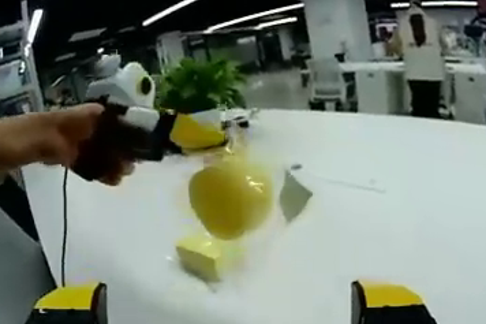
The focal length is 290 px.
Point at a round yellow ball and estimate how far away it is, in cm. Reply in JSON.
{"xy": [228, 197], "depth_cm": 22.9}
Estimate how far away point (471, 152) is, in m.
0.565
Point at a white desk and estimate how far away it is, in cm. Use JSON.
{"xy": [430, 233], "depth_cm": 36.5}
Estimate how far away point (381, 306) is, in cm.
8.1
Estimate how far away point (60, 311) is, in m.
0.079
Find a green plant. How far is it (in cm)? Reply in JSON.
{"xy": [205, 85], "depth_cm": 93.7}
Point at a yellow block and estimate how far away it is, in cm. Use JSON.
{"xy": [209, 254], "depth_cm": 38.6}
